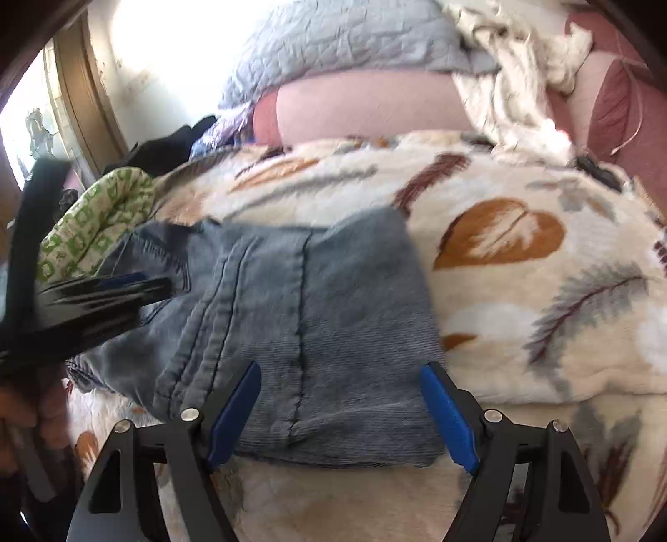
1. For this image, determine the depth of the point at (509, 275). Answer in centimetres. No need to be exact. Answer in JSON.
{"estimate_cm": 18}
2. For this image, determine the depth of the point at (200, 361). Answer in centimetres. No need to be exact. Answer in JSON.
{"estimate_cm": 15}
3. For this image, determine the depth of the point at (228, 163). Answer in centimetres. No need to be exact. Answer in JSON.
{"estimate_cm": 52}
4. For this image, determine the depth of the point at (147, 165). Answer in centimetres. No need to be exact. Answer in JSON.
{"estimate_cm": 51}
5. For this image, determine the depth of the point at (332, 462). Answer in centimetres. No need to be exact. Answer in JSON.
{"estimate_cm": 11}
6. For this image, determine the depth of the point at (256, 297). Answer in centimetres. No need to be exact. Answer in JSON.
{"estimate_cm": 16}
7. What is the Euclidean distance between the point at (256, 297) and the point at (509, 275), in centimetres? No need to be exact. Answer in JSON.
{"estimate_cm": 20}
